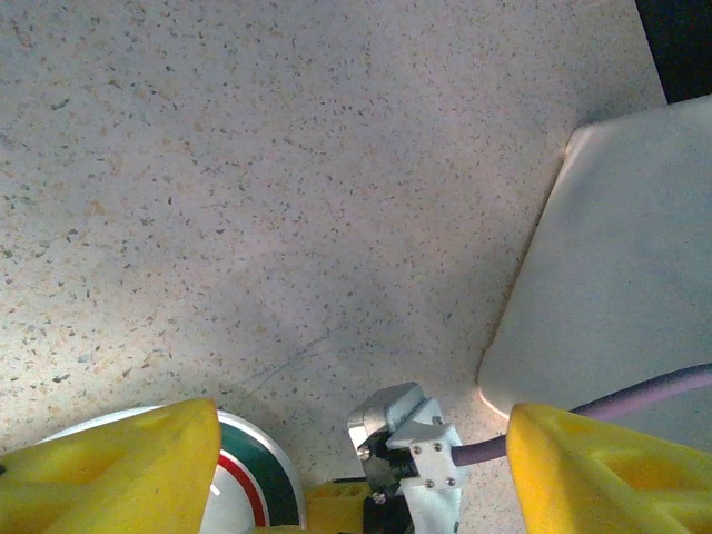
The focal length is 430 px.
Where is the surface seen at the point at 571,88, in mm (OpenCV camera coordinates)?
(199, -165, 397)

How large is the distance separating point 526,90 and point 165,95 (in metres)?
0.29

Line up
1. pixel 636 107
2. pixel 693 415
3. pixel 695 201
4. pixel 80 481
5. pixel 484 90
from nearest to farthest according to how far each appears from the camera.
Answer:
pixel 80 481 < pixel 693 415 < pixel 695 201 < pixel 484 90 < pixel 636 107

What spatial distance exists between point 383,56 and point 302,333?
18.1 centimetres

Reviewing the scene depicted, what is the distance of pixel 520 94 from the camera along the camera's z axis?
1.163ft

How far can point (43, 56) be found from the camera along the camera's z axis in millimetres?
177

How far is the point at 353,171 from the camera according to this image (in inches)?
10.57

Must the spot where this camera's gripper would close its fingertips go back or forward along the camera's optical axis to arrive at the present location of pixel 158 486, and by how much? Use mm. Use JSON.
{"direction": "back", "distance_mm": 25}

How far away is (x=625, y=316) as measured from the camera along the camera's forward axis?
0.923 ft

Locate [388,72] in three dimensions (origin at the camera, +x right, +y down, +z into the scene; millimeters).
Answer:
(21, -124, 277)

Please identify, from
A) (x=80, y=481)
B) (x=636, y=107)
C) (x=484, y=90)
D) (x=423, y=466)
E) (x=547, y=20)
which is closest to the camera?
(x=80, y=481)

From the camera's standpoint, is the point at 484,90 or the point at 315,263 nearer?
the point at 315,263

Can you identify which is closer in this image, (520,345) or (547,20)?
(520,345)

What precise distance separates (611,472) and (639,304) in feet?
0.86

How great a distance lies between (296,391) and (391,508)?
8.6cm

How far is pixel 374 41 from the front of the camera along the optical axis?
0.881 feet

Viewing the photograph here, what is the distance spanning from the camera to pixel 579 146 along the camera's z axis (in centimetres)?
38.7

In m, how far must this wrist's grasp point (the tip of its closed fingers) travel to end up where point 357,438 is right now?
0.11

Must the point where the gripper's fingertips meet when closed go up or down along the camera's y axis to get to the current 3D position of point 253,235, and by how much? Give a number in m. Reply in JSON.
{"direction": "up", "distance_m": 0.051}

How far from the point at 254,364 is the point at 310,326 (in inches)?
1.58

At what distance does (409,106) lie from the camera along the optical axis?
29.0cm

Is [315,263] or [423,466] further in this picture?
[315,263]

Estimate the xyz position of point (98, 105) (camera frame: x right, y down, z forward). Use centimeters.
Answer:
(-11.4, -7.1, 18.9)

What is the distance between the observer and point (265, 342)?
0.24 metres

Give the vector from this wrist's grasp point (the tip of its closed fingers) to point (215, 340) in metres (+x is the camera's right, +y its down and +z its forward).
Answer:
(-0.076, 0.005, 0.136)

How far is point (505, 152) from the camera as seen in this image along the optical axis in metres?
0.35

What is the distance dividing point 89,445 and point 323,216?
200 mm
